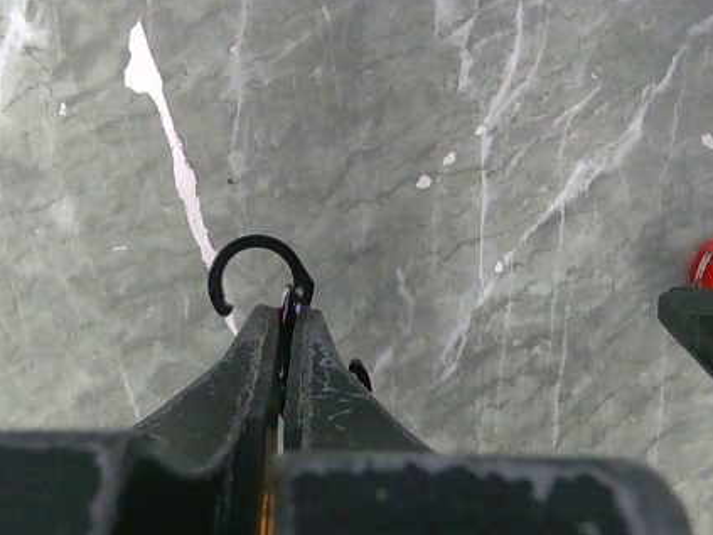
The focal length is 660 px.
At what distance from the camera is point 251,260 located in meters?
0.200

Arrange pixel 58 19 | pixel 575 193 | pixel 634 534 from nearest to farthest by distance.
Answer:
pixel 634 534 → pixel 58 19 → pixel 575 193

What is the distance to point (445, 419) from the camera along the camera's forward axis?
0.210 m

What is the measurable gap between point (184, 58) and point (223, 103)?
1.8cm

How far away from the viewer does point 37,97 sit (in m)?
0.189

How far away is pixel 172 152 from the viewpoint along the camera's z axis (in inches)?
7.69

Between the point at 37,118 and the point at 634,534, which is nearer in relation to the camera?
the point at 634,534

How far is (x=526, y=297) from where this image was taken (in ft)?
0.692

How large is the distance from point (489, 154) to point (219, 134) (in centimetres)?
8.3

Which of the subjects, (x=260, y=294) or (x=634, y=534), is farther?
(x=260, y=294)

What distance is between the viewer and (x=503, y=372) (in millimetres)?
211

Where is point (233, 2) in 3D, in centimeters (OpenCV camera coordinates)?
(-3.7, -8.0, 19.5)

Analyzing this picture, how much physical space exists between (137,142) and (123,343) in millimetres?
61

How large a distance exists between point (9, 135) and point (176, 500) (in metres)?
0.181

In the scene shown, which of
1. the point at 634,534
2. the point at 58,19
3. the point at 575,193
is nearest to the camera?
the point at 634,534

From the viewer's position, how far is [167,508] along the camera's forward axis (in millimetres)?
44

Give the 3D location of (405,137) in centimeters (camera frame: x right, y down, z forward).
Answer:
(1.5, -4.0, 20.3)

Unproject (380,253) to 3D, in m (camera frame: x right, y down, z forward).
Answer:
(0.007, -0.004, 0.204)

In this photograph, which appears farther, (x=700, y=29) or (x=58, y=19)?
(x=700, y=29)

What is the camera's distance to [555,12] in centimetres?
20.6

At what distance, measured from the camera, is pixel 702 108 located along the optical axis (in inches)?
8.42

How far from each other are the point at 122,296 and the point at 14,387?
0.042 m

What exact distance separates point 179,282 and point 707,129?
173 mm
